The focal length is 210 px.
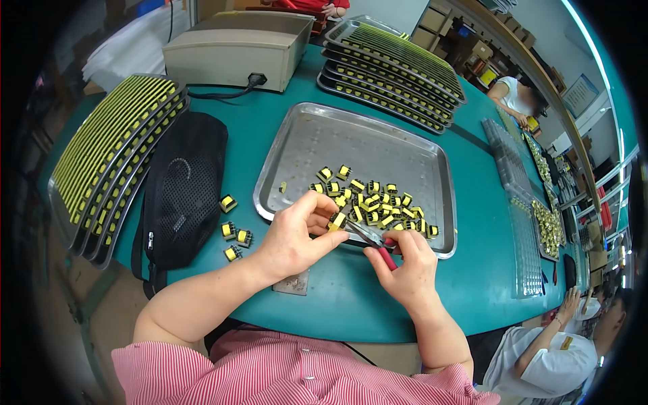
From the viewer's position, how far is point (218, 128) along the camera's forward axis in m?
0.311

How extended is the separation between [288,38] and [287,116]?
18.3 centimetres

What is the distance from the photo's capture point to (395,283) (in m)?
0.233

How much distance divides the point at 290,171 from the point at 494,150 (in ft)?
2.403

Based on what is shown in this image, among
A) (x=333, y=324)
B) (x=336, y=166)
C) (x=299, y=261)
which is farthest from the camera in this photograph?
(x=336, y=166)

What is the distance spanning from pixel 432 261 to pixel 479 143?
60.4 cm

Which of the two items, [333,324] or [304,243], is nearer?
[304,243]

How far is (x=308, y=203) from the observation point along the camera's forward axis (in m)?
0.222

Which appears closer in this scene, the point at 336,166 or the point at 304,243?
the point at 304,243

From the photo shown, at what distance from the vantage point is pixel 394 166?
41.5cm

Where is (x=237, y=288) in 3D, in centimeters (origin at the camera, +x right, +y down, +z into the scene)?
(-9.8, 8.8, 19.3)

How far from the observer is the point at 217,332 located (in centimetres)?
39.4

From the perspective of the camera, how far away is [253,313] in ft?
0.813

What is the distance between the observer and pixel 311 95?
0.460 m

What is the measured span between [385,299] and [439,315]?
94mm

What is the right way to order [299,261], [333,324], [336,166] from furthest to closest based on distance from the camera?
[336,166] → [333,324] → [299,261]

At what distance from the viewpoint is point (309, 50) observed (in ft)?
1.801

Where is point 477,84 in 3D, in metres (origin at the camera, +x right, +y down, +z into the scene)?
(1.911, -1.559, 1.783)

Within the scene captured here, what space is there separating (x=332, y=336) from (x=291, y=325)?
6.3 centimetres

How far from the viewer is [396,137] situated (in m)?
0.444

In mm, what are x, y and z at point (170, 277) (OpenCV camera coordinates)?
(-240, 109, 230)

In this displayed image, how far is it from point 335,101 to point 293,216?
1.225 ft
